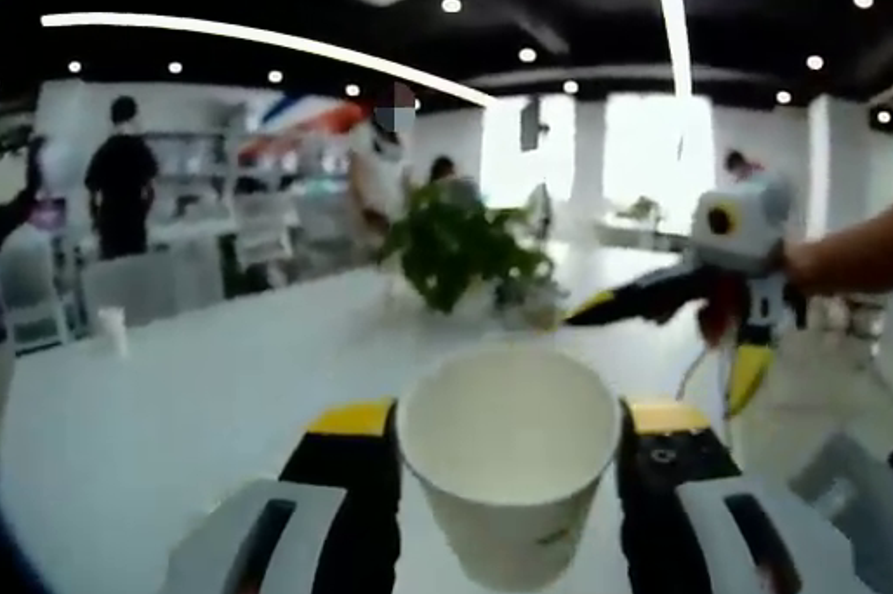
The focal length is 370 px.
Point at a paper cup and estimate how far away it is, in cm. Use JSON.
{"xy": [508, 435], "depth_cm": 9.6}
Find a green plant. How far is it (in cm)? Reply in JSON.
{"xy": [454, 244], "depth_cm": 72.8}
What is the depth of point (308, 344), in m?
0.681
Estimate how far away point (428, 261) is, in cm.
76.3
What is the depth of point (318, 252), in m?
2.032
